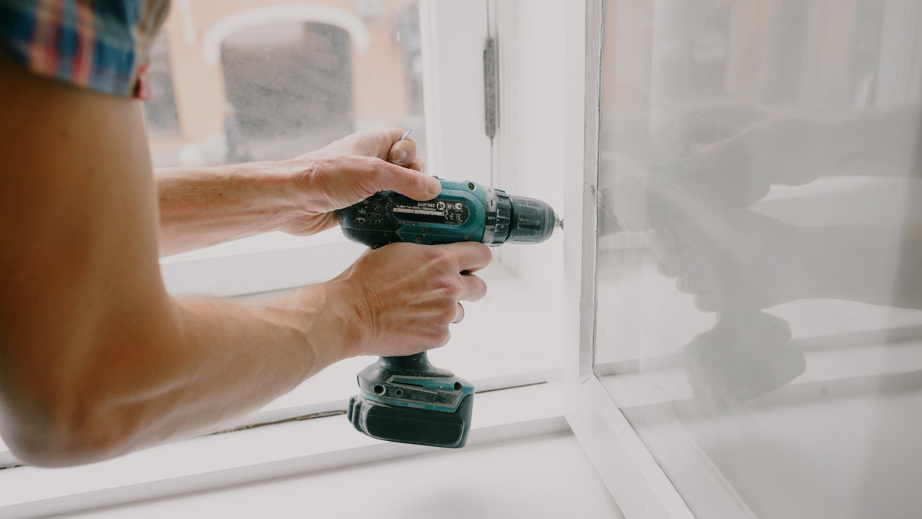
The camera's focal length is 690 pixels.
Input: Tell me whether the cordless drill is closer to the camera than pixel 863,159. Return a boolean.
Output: false
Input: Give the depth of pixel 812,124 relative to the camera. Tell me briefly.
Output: The depth of pixel 812,124 is 0.343m.
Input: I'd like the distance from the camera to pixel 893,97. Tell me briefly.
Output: Seen from the camera, pixel 893,97 lies at a depth of 0.305m.
